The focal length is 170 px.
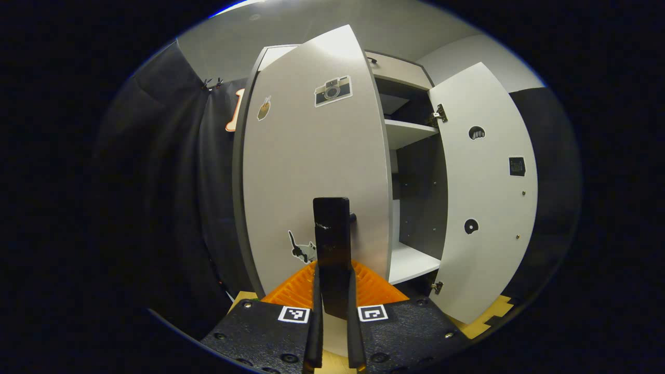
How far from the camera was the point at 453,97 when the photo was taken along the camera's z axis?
275 millimetres

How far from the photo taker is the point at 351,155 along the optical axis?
0.511ft

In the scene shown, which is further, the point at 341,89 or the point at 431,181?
the point at 431,181

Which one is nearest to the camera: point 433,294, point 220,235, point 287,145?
point 287,145

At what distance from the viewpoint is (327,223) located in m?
0.119

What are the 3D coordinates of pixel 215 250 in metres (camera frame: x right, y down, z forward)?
(-0.575, 0.335, 0.610)

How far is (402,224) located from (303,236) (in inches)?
21.18

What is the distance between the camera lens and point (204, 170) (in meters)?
0.593

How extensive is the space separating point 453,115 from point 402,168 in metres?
0.328

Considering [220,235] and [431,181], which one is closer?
[431,181]

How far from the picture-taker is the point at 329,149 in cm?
16.9

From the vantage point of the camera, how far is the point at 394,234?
63.7cm

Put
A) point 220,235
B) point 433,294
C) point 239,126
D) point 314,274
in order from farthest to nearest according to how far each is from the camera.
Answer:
point 220,235 → point 433,294 → point 239,126 → point 314,274

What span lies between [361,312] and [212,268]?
90.5 cm

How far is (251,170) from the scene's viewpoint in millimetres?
243

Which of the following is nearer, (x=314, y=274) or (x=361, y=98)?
(x=314, y=274)

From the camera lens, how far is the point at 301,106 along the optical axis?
0.191 meters

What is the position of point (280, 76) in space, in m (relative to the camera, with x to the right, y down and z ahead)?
(-0.094, -0.230, 0.221)

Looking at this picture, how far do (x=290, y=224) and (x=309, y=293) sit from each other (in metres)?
0.119

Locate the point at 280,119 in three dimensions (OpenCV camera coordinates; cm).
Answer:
(-7.6, -11.4, 21.0)

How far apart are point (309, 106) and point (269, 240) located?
218 mm

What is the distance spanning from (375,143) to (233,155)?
0.245 meters

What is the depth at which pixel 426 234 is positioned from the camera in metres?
0.466
